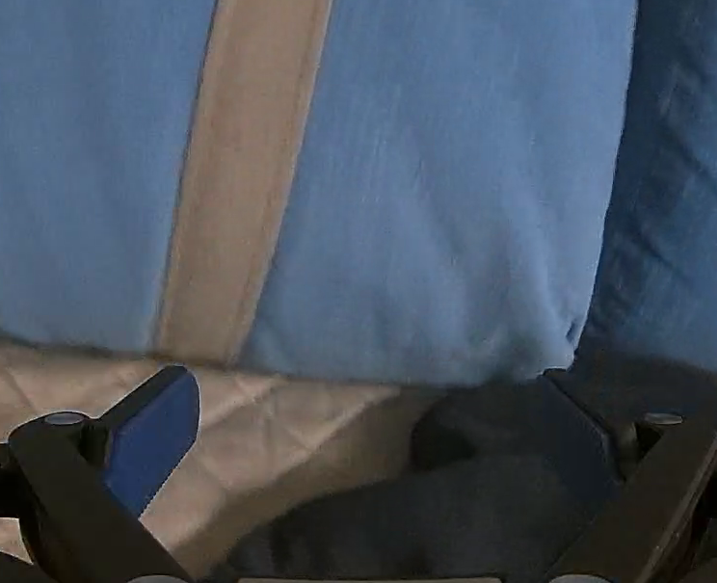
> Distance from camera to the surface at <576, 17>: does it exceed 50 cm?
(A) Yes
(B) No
(B) No
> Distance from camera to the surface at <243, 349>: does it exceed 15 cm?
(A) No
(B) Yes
(B) Yes
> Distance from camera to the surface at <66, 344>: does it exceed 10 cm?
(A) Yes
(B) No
(A) Yes
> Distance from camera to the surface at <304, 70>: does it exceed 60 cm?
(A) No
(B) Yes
(A) No
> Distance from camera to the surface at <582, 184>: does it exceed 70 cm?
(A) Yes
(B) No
(B) No
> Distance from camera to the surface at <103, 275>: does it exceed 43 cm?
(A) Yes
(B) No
(B) No
